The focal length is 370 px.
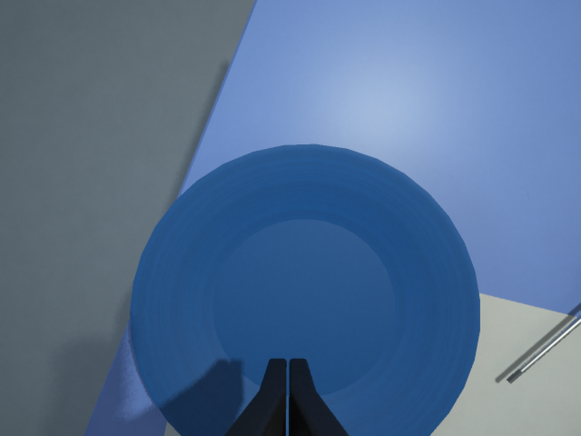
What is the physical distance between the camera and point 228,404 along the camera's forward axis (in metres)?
0.225

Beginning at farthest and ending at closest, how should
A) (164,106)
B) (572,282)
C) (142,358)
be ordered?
(164,106)
(572,282)
(142,358)

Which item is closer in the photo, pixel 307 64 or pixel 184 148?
pixel 307 64

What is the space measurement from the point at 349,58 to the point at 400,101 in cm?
4.1

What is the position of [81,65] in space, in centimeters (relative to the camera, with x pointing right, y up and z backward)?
(-55.7, 40.5, -97.9)

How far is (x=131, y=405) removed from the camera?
238 millimetres

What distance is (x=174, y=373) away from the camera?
21.7 centimetres

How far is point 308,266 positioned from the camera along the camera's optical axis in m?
0.225

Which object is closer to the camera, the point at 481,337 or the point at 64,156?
the point at 481,337

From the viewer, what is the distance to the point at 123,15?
3.178 feet

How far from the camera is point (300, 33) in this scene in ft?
0.723

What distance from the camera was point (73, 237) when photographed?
1.014 metres

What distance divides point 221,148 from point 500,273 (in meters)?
0.192

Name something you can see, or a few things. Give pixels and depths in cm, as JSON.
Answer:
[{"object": "plate", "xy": [308, 292], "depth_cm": 22.6}]

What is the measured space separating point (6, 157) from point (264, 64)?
108.5cm

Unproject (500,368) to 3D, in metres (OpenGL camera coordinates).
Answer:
(0.134, -0.096, -0.234)

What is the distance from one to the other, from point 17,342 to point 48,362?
0.336 ft

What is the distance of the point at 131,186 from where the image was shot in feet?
3.292
